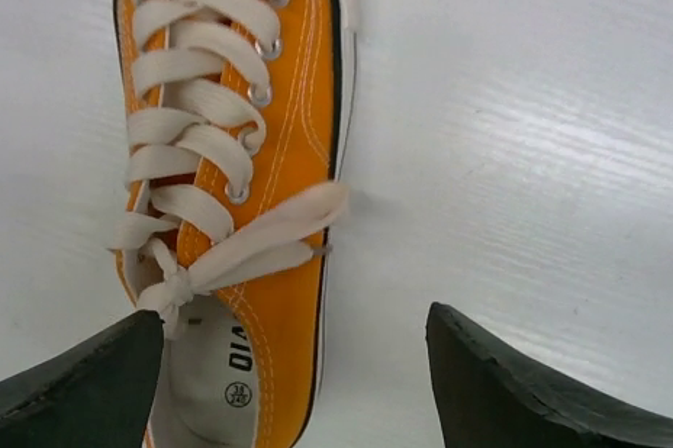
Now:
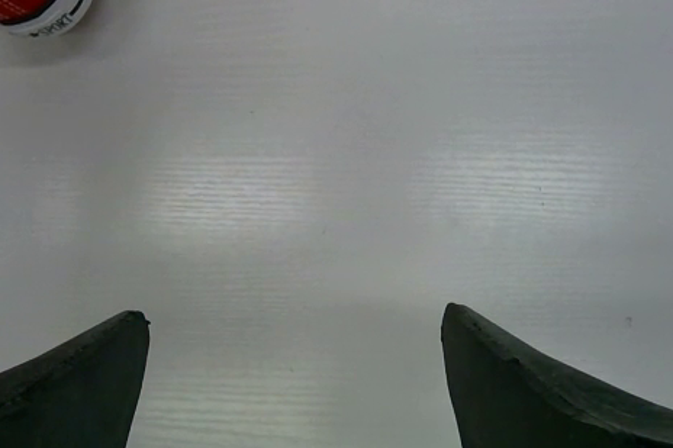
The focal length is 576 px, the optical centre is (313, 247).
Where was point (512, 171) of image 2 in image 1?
out of view
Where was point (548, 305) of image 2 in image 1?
out of view
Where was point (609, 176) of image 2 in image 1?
out of view
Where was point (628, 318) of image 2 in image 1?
out of view
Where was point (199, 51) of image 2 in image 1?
out of view
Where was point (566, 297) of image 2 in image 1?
out of view
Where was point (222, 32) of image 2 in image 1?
out of view
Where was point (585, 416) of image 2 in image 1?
on the gripper
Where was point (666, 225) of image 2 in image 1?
out of view
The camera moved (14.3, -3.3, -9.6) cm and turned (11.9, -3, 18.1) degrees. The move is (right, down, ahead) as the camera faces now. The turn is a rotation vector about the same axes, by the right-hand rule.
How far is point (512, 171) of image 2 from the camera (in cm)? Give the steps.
Same point in image 1: out of view, so can't triangulate
Estimated depth: about 30.0 cm
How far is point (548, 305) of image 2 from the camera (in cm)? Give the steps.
Same point in image 1: out of view, so can't triangulate
Estimated depth: about 29.9 cm
